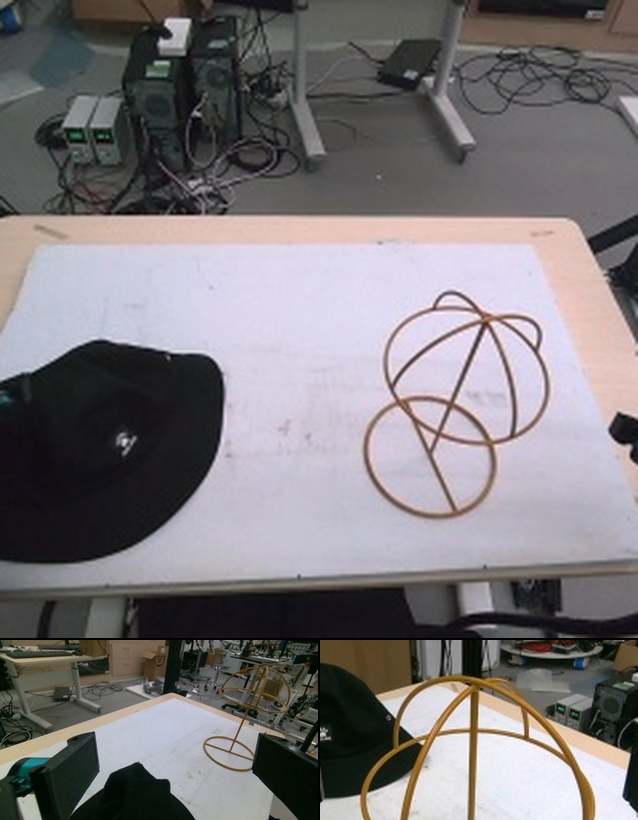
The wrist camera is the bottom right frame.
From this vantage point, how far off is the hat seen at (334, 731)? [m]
~0.526 m
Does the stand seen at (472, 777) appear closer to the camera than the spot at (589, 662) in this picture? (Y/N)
Y
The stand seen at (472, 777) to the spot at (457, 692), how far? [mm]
~652 mm
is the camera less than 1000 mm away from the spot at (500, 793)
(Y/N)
Y
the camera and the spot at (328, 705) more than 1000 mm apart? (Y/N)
N
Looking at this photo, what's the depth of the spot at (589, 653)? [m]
~3.245 m
